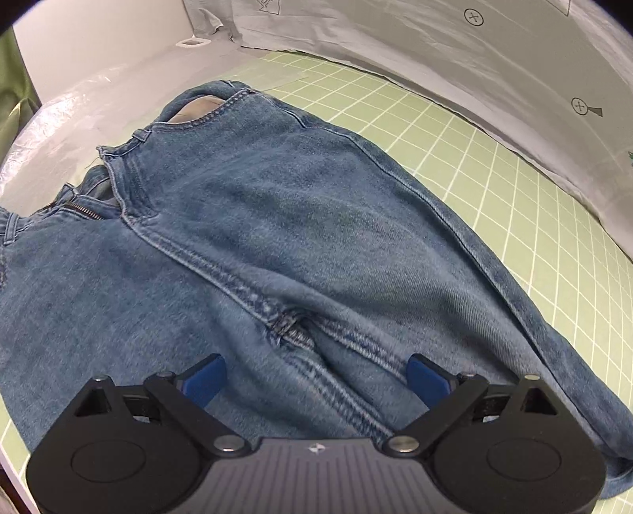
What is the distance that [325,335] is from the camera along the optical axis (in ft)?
0.491

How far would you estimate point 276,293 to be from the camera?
0.156m

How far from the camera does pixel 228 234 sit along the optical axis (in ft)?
0.578

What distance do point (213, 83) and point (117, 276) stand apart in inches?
8.69

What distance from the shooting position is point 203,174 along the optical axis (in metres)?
0.214

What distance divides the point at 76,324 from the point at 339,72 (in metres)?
0.469

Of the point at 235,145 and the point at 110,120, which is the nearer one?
the point at 235,145

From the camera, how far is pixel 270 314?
0.496 ft

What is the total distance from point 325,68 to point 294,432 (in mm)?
489

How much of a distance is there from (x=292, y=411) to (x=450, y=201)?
23.8 centimetres

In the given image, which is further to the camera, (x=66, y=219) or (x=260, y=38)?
(x=260, y=38)

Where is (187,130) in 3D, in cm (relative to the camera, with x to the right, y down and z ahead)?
(-11.8, -14.3, 22.5)

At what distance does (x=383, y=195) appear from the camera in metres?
0.218

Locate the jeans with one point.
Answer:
(276, 237)

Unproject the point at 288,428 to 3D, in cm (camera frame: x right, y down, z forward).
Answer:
(-1.4, 7.3, 13.9)

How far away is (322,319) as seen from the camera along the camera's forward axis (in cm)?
15.1

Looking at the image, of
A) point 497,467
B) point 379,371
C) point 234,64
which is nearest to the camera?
point 497,467

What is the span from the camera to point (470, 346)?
0.159m
